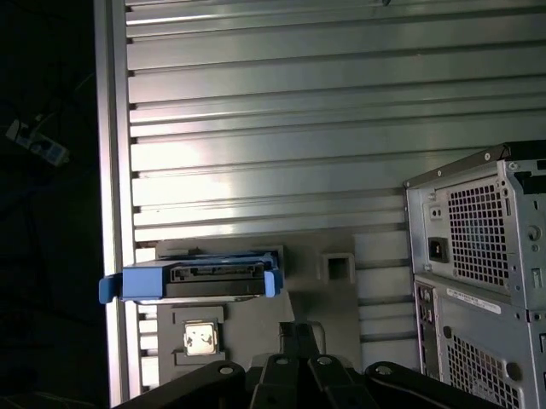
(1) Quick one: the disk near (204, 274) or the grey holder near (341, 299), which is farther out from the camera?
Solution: grey holder
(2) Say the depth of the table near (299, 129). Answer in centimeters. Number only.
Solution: 38.2
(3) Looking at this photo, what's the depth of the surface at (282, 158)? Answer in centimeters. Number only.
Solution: 38.0
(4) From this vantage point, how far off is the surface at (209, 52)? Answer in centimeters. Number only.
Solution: 38.9
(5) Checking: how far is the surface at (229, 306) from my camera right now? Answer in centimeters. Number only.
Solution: 36.3
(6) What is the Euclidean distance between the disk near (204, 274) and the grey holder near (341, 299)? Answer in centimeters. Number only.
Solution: 19.5
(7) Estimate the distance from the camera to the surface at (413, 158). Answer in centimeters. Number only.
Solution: 37.8
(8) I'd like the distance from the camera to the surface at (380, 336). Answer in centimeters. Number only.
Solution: 36.7
